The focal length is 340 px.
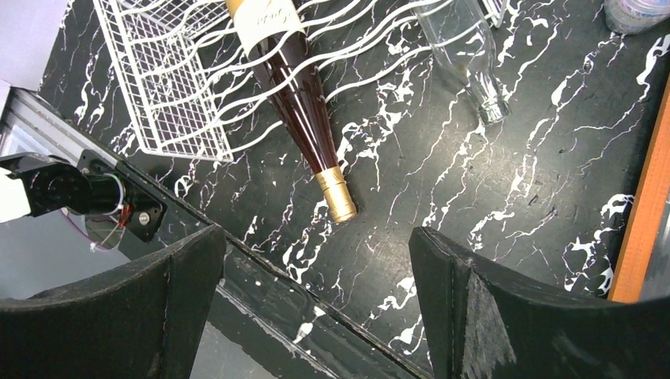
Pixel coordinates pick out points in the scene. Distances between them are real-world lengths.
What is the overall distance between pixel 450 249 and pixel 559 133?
319 millimetres

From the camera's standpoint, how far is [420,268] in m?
0.14

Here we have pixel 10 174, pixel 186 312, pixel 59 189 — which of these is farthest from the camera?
pixel 59 189

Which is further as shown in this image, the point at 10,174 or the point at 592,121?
the point at 10,174

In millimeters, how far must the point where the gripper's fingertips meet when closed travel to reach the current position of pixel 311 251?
299

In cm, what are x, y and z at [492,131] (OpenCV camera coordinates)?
(17.2, -6.7, 37.3)

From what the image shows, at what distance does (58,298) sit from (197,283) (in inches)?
2.02

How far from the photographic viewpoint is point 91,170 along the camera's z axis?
0.56m

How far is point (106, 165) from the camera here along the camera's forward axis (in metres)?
0.55

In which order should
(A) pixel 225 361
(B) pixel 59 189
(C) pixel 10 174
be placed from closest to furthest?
(C) pixel 10 174 < (B) pixel 59 189 < (A) pixel 225 361

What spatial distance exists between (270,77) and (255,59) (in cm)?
2.8

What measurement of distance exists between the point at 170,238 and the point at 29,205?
0.17 meters

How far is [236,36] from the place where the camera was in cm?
47.5

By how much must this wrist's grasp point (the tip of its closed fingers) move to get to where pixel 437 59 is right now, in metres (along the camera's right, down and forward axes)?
(0.113, -0.156, 0.205)

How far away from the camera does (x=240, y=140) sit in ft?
1.56

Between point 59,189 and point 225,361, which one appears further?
point 225,361

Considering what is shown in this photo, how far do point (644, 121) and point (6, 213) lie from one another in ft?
2.25

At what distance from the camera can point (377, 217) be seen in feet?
1.36

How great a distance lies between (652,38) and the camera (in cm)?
32.6

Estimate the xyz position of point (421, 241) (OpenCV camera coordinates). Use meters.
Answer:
(0.034, 0.019, 0.134)

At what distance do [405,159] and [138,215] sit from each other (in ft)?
1.37

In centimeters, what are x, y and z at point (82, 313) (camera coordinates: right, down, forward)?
(-4.7, 2.3, 6.3)

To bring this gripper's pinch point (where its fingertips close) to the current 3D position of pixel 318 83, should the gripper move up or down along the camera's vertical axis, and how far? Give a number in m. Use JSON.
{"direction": "up", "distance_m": 0.146}

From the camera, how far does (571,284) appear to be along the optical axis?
348 millimetres

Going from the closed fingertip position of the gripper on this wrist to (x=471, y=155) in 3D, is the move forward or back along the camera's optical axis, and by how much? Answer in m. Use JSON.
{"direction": "forward", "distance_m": 0.230}

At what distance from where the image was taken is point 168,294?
98mm

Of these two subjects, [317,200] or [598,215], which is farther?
[317,200]
